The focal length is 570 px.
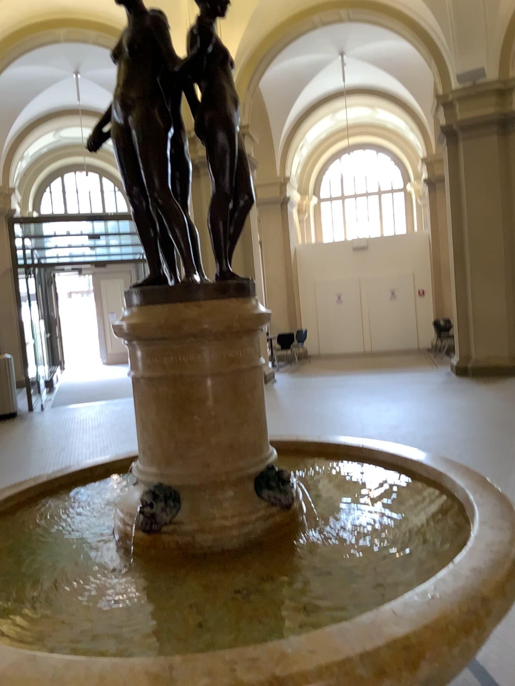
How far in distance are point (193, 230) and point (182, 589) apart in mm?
1081

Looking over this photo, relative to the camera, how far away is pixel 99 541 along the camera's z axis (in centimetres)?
183

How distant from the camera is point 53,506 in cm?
227

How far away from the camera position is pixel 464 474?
2002mm

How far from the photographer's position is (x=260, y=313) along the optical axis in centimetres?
187

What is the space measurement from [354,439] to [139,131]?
1.64 m

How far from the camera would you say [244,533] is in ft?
5.57

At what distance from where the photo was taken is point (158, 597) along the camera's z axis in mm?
1571

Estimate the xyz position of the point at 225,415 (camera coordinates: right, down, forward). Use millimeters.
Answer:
(-103, 231, 1771)

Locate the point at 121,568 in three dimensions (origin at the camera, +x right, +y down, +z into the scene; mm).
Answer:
(-408, 673, 1688)

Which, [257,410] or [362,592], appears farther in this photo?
[257,410]

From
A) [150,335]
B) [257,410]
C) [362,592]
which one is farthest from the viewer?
[257,410]

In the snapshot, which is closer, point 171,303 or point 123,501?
point 171,303

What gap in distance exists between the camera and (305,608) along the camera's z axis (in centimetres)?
154

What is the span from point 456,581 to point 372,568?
427 millimetres

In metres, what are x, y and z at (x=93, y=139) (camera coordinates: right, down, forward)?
(-0.57, -0.70, 1.98)

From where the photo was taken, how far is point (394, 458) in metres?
2.41

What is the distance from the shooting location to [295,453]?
2.63 meters

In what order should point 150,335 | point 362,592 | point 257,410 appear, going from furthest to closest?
point 257,410
point 150,335
point 362,592

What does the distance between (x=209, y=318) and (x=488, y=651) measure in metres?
1.70

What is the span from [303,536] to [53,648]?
0.90 m

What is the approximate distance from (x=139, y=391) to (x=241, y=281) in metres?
0.48
